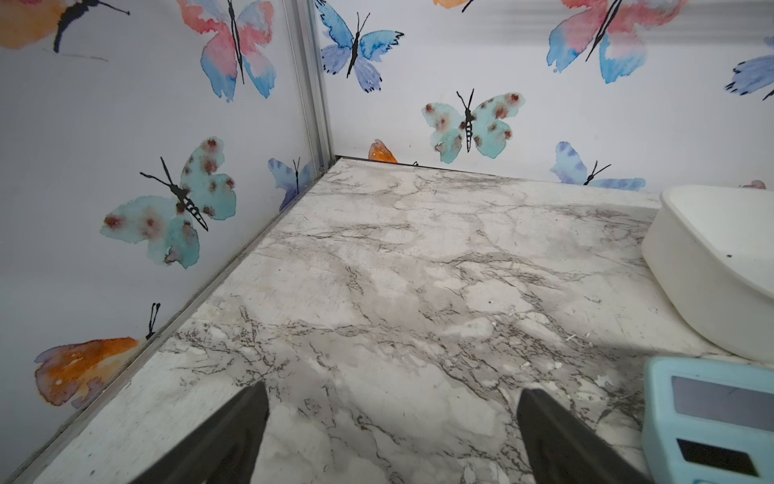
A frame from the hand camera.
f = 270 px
1. Up or down from the gripper's aim in the wrist cam: how far to the light blue calculator? Round it. Don't use digits.
Down six centimetres
2. If the gripper were to line up with the light blue calculator, would it shift left or right?
Right
3. How far past the fingertips, in the pointing direction, is the light blue calculator? Round it. Don't use digits.
Three centimetres
